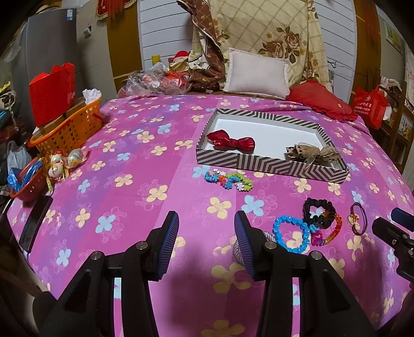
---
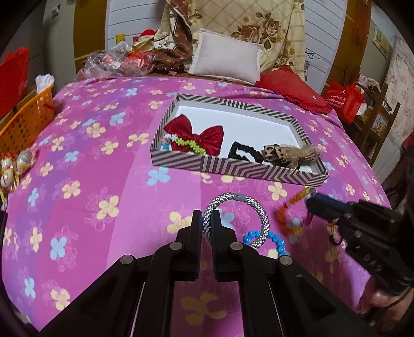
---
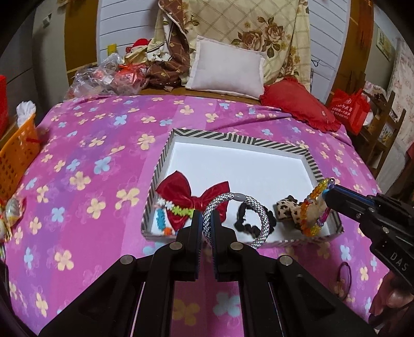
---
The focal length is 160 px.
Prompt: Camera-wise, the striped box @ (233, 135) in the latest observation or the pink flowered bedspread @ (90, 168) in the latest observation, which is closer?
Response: pink flowered bedspread

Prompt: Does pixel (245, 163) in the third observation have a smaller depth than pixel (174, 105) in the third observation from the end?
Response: yes

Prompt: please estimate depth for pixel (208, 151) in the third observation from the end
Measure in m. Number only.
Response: 0.287

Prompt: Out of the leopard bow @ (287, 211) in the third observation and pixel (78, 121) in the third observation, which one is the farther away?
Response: pixel (78, 121) in the third observation

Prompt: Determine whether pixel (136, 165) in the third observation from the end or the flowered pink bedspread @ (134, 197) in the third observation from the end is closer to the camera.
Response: flowered pink bedspread @ (134, 197) in the third observation from the end

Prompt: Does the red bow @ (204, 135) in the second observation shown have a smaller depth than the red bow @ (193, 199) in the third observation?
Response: no

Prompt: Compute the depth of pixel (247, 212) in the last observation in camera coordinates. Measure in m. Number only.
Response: 0.247

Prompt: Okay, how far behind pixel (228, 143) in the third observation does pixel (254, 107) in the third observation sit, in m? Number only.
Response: 0.174

